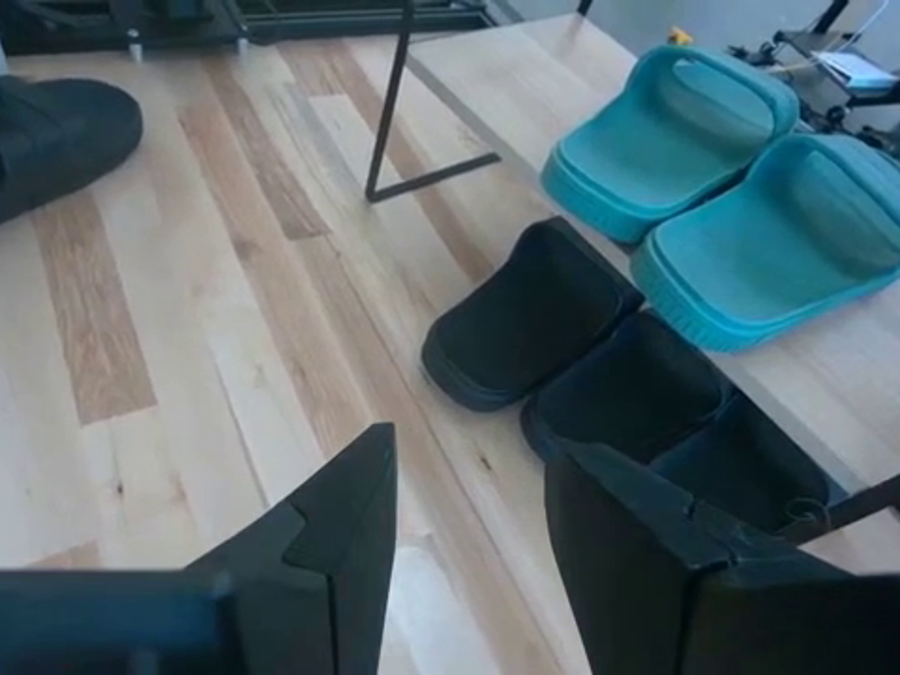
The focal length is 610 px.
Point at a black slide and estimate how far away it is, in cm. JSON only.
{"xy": [4, 141], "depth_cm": 41.3}
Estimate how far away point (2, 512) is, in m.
0.34
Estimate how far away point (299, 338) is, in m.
0.45
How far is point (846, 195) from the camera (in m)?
0.36
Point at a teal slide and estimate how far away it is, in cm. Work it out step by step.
Pixel: (816, 231)
Edges: (741, 183), (829, 309)
Size in the image = √((829 - 741)² + (309 - 183)²) = 154 px
True size ≈ 9.1 cm
Distance from the camera = focal length × true size / size in the image = 610 × 9.1 / 154 = 36.0 cm
